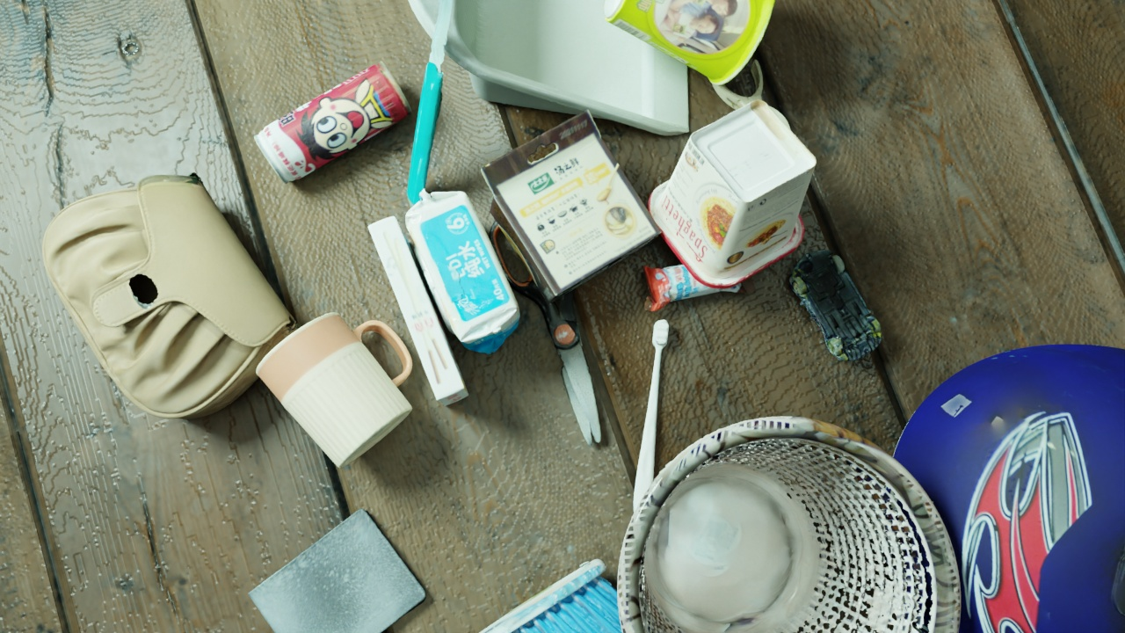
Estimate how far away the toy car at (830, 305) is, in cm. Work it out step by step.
Edge pixels: (805, 254), (866, 356)
Actual size parallel to the image plane ≈ 10.7 cm
Size in pixels = √((866 - 805)² + (356 - 254)²) = 119 px
Focal length ≈ 810 px
Depth = focal length × actual size / size in pixels = 810 × 10.7 / 119 = 72.8 cm
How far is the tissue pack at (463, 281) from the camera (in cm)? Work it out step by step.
Edge pixels: (423, 190), (495, 351)
Actual size parallel to the image plane ≈ 15.2 cm
Size in pixels = √((495 - 423)² + (351 - 190)²) = 176 px
Depth = focal length × actual size / size in pixels = 810 × 15.2 / 176 = 70.0 cm
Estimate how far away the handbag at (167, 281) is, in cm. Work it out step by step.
Edge pixels: (90, 196), (229, 404)
Actual size parallel to the image plane ≈ 21.0 cm
Size in pixels = √((229 - 90)² + (404 - 196)²) = 250 px
Depth = focal length × actual size / size in pixels = 810 × 21.0 / 250 = 68.0 cm
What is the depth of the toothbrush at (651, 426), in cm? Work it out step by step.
Edge pixels: (662, 318), (640, 502)
Actual size parallel to the image plane ≈ 16.5 cm
Size in pixels = √((662 - 640)² + (502 - 318)²) = 185 px
Depth = focal length × actual size / size in pixels = 810 × 16.5 / 185 = 72.2 cm
